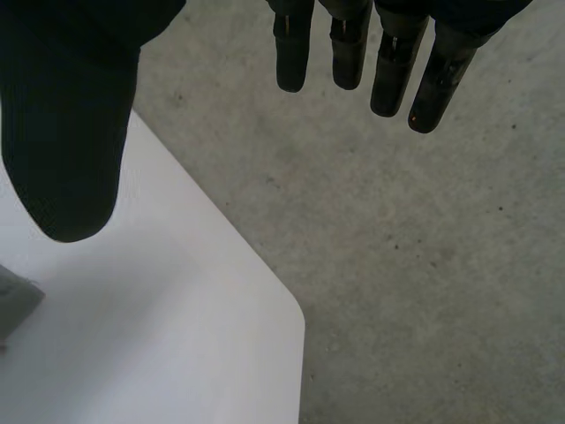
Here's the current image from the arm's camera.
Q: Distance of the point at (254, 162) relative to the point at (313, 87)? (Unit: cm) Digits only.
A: 15.4
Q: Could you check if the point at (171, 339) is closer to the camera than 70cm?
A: Yep.
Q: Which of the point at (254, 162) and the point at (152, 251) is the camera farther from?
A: point at (254, 162)
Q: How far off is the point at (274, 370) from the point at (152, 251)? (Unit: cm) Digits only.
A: 22.1
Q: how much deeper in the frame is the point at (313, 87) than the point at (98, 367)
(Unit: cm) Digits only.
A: 28.8
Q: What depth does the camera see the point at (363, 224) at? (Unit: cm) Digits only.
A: 60.9
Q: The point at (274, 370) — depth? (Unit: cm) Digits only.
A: 45.4
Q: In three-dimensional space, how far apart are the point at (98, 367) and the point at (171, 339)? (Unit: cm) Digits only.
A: 8.4
